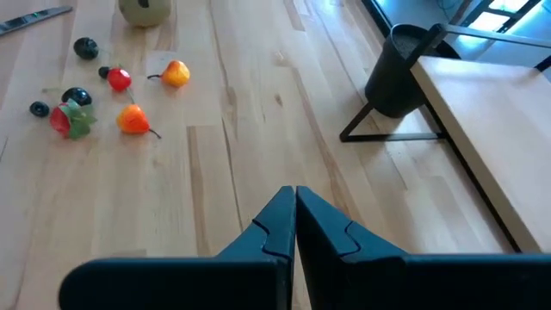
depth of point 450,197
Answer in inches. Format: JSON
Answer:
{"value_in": 15.2}
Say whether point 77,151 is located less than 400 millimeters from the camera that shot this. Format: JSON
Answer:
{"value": true}
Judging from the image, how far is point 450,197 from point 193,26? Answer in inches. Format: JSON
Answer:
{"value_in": 17.7}
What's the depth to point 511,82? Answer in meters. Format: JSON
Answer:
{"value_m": 0.300}
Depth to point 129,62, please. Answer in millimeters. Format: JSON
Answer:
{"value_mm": 354}
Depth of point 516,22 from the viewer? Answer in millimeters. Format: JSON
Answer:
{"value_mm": 2861}
